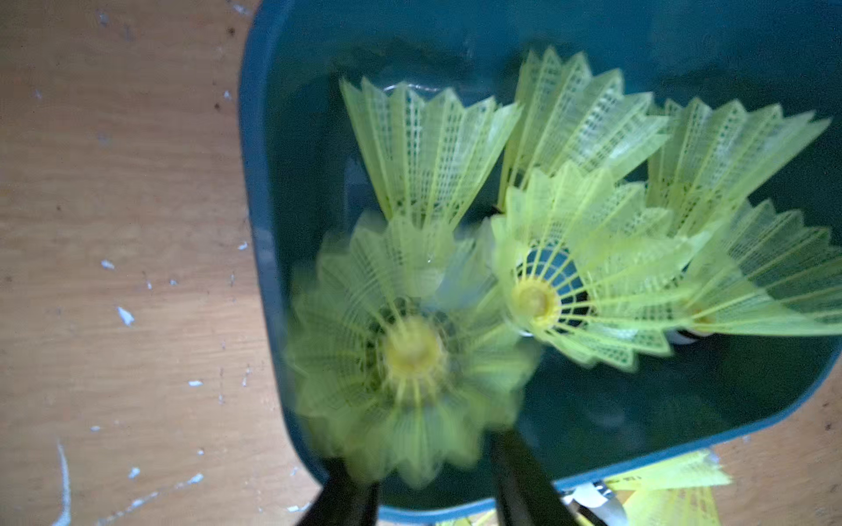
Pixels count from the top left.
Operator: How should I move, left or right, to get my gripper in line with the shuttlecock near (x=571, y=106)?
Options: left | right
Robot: right
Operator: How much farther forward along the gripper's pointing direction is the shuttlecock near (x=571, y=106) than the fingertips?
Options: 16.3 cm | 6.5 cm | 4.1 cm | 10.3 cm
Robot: 6.5 cm
